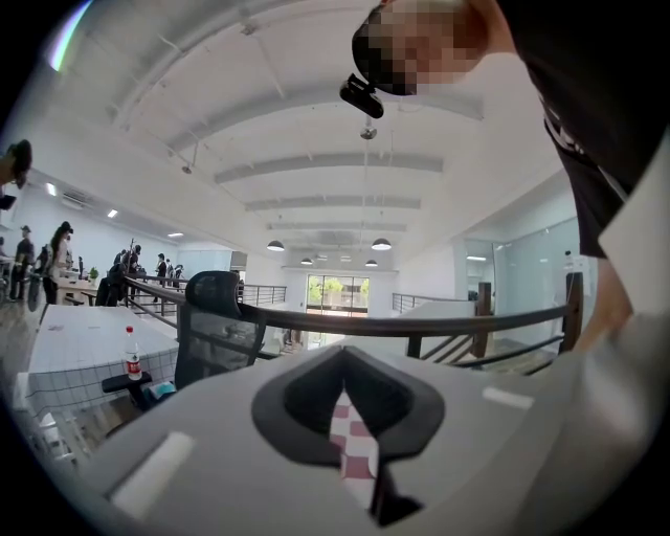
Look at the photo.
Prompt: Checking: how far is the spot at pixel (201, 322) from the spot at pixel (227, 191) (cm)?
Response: about 484.7 cm

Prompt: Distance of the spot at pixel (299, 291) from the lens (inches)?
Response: about 291.6 in

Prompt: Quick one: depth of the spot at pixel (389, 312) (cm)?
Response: about 682.8 cm

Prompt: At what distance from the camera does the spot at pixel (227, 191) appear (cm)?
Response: about 377.8 cm

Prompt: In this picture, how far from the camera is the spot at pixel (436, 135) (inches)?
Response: about 79.2 in

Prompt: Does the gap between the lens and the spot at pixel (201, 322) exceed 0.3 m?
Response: yes

